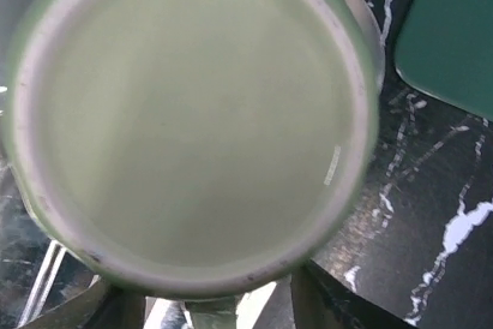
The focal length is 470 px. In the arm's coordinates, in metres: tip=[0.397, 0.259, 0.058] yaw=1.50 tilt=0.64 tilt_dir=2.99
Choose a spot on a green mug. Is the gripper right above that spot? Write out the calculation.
Green mug: at (194, 117)
Where the gripper would land: (217, 265)
Gap right in the image ~ -0.006 m
Gap up in the image ~ 0.049 m
Image right, in the arm's axes = (cos(yaw), sin(yaw)) = (cos(1.50), sin(1.50)) = (0.071, 0.997)
Image up, in the arm's axes = (-sin(yaw), cos(yaw)) = (-0.997, 0.071)
Move = gap right * image right + gap up * image up = -0.006 * (0.071, 0.997) + 0.049 * (-0.997, 0.071) = (-0.049, -0.003) m
Target = tip + move = (0.397, 0.259) + (-0.049, -0.003) = (0.348, 0.256) m
Length of the move = sqrt((-0.049)**2 + (-0.003)**2) = 0.049 m
Lined up (within 0.02 m)? 0.049 >= 0.02, so no
